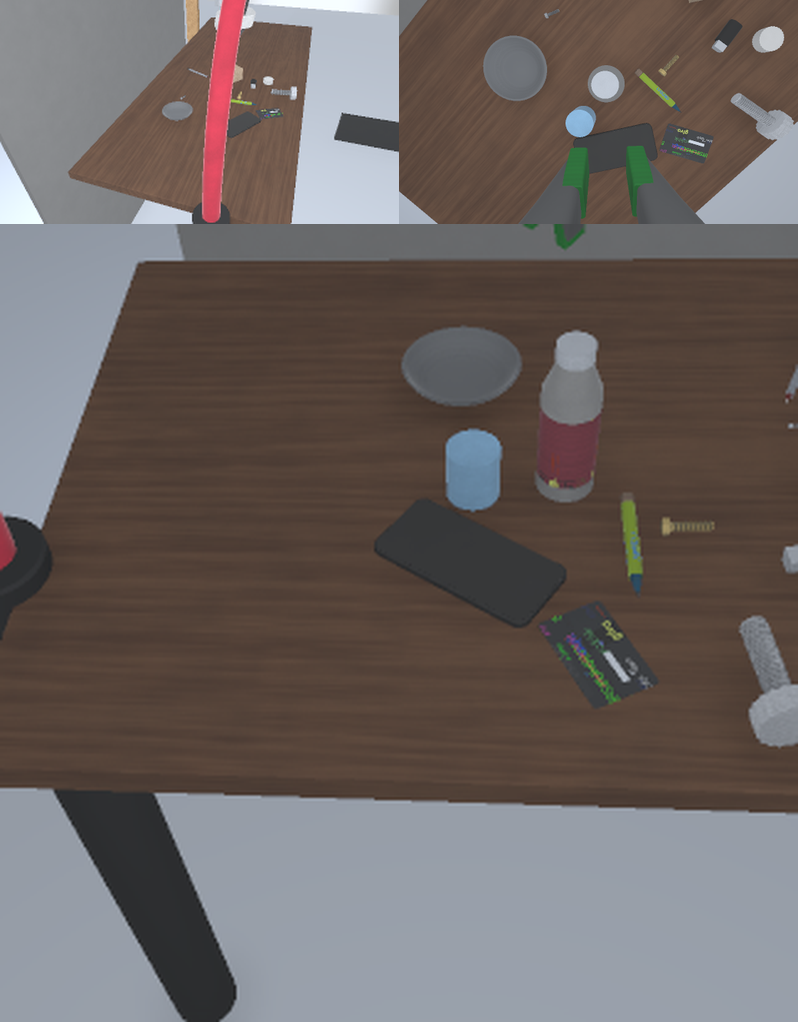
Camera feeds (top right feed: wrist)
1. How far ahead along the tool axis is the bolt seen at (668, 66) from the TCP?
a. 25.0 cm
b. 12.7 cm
a
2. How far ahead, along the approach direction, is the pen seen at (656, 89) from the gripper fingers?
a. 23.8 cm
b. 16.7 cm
a
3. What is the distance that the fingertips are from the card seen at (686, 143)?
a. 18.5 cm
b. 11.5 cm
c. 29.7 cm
c
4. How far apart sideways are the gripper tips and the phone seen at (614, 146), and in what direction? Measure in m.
right: 0.018 m
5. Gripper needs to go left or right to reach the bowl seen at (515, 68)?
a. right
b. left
b
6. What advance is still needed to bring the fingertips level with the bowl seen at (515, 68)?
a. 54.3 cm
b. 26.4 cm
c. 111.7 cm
b
